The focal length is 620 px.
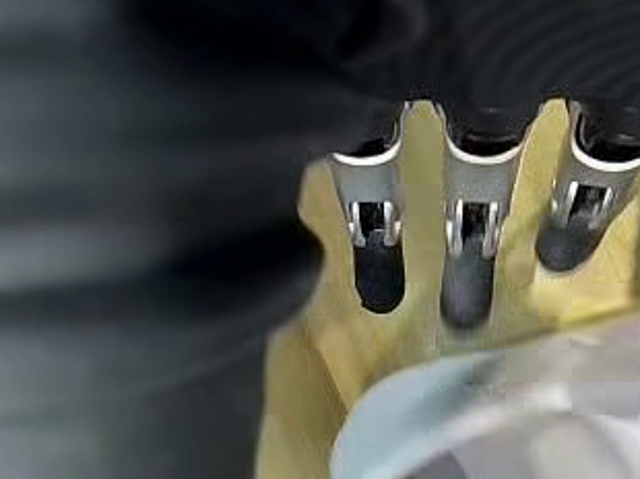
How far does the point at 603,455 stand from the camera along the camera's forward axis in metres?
0.14

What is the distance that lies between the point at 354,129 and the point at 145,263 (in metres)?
0.02

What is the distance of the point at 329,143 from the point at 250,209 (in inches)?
0.41

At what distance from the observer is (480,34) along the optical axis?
6.5cm

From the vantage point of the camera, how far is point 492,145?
120 mm

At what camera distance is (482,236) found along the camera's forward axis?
13.9cm

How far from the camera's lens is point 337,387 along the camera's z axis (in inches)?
11.13

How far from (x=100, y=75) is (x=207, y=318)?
19 mm

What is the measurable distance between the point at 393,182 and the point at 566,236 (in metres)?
0.04

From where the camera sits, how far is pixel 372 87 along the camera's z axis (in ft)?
0.22

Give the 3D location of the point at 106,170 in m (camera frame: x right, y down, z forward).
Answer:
(-0.014, -0.004, 0.047)

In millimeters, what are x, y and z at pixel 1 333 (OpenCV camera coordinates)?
(-23, 7, 49)

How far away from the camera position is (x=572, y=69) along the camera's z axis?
0.234ft

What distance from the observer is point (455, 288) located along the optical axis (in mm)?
156

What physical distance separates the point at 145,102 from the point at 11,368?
2.2cm

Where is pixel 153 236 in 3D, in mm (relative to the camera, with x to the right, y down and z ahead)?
(-12, 0, 51)

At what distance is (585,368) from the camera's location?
0.447 feet
